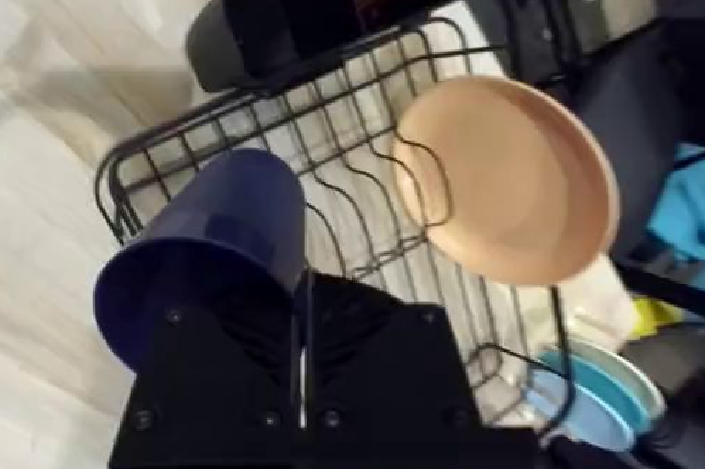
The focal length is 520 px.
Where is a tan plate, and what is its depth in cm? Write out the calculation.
Pixel: (513, 181)
Edges: (437, 85), (574, 275)
Size in pixels = sqrt((574 - 437)**2 + (275 - 85)**2) = 234 px
Physical size ~ 17.3 cm
Distance from the camera = focal length * physical size / size in pixels = 520 * 17.3 / 234 = 38.4 cm
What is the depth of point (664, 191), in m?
1.320
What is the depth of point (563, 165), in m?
0.361
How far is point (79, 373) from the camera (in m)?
0.384
